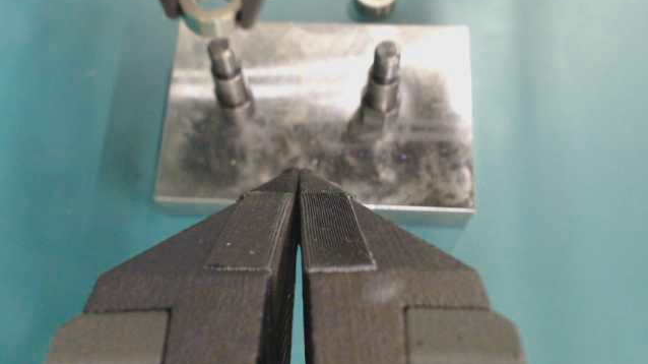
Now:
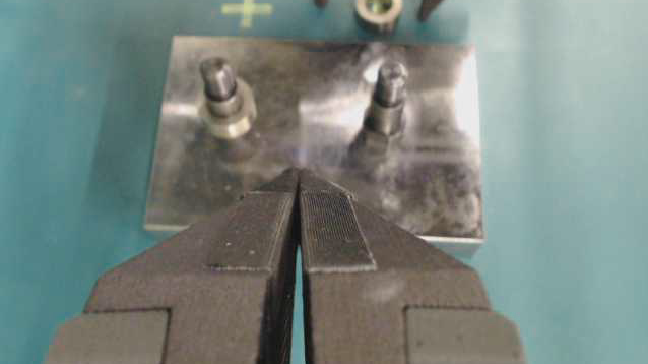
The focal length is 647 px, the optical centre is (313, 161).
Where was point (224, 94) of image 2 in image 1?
[230, 72]
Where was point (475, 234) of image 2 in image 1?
[467, 204]
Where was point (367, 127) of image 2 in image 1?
[364, 104]
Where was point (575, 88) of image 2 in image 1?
[563, 68]
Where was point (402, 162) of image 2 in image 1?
[398, 137]
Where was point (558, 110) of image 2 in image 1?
[546, 88]
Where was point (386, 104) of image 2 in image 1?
[382, 81]
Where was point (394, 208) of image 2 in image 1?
[390, 181]
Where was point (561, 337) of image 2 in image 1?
[548, 301]
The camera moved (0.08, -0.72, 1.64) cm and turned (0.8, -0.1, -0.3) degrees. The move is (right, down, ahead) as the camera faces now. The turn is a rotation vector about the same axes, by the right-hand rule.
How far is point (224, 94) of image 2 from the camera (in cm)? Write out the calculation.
Same point in image 1: (230, 72)
Lens distortion: small
With the camera's turn undone = (230, 72) rotated by (-0.8, 0.1, 0.3) degrees = (232, 81)
Parallax in y = 81 - 94 = -13 px
Pixels from centre = 81 - 161 = -80 px
Depth = (focal length × move down - pixels from centre × move ahead) / parallax = (647 × (-0.72) - (-80) × 1.64) / (-13) = (-465.84 - (-131.2)) / (-13) = -334.64 / (-13) = 25.7 cm
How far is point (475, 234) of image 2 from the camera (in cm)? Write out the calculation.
Same point in image 1: (467, 204)
Lens distortion: small
With the camera's turn undone = (467, 204) rotated by (-0.8, 0.1, 0.3) degrees = (468, 214)
Parallax in y = 214 - 234 = -20 px
Pixels from centre = 214 - 161 = 53 px
Depth = (focal length × move down - pixels from centre × move ahead) / parallax = (647 × (-0.72) - 53 × 1.64) / (-20) = (-465.84 - 86.92) / (-20) = -552.76 / (-20) = 27.6 cm
